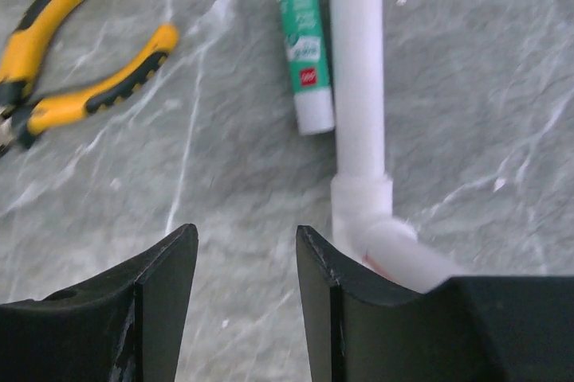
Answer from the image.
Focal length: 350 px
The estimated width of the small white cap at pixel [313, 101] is 2.0 centimetres.
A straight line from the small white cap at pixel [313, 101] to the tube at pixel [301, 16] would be 4.2 centimetres long.
